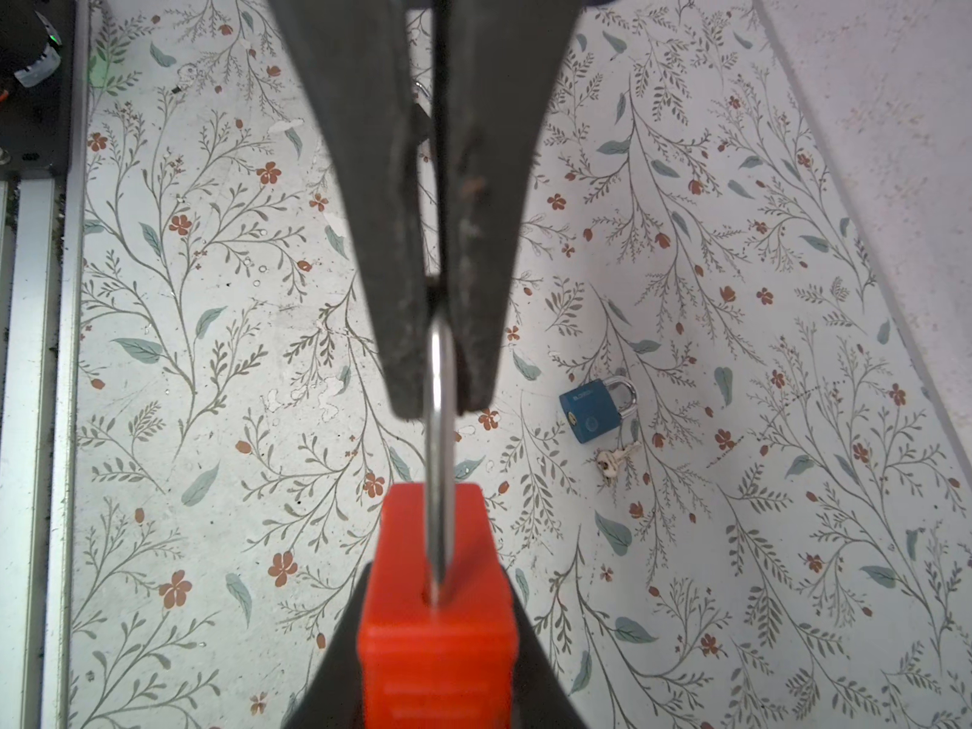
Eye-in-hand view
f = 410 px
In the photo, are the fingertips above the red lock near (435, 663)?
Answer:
Yes.
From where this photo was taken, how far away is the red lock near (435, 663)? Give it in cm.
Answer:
5.8 cm from the camera.
